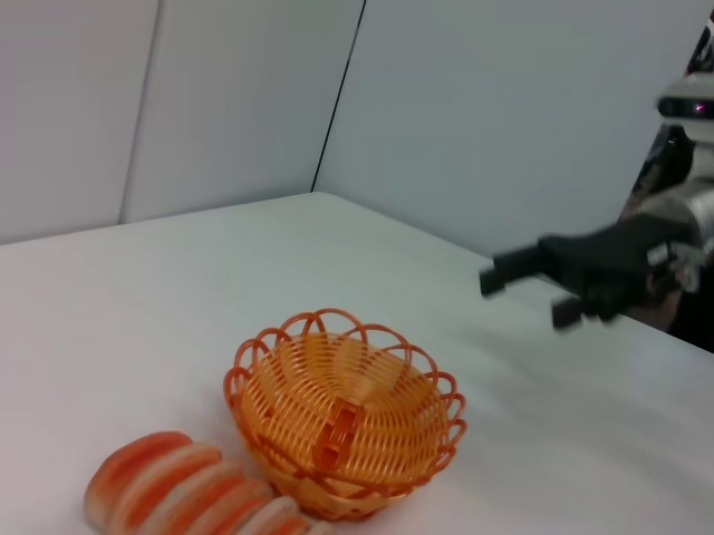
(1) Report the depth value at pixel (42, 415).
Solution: I'd estimate 33 centimetres.
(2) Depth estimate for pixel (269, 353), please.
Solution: 38 centimetres, roughly.
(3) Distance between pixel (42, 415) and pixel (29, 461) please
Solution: 4 centimetres or so.
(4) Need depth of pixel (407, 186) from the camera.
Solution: About 89 centimetres.
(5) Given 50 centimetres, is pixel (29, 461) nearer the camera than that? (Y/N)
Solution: Y
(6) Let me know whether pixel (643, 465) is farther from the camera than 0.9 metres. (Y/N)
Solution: N
